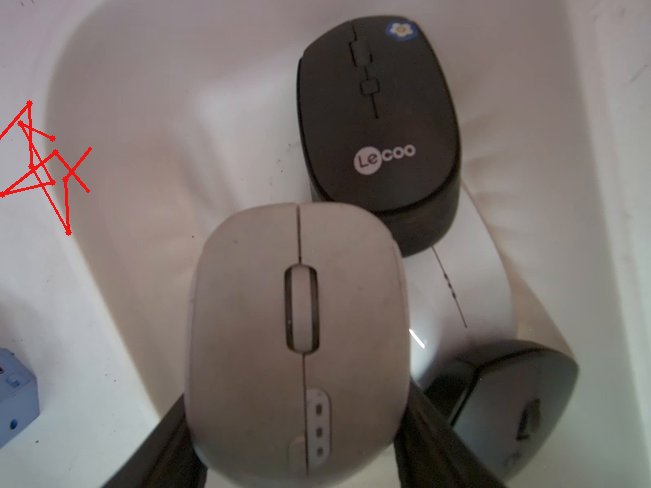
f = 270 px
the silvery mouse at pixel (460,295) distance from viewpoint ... 12.6 centimetres
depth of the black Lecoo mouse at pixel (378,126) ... 9.8 centimetres
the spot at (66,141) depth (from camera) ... 8.1 centimetres
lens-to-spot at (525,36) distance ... 9.0 centimetres
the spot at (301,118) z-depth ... 11.1 centimetres
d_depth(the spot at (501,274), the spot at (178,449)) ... 6.4 centimetres
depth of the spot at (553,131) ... 9.4 centimetres
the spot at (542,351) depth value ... 11.0 centimetres
